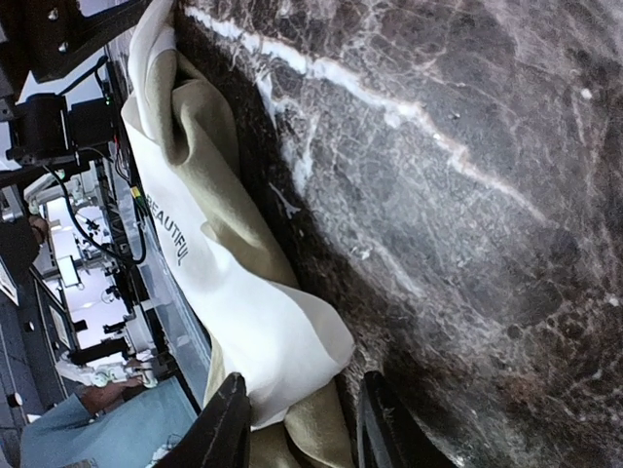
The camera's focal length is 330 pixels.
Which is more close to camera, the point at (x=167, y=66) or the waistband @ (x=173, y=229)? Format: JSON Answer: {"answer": "point at (x=167, y=66)"}
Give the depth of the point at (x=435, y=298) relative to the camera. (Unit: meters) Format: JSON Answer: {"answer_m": 0.070}
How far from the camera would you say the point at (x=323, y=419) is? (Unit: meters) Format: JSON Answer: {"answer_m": 0.108}
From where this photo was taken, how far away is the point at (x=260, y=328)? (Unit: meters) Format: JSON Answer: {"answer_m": 0.098}
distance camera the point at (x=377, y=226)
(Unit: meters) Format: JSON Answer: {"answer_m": 0.080}
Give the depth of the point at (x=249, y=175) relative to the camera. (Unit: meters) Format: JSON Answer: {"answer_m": 0.126}
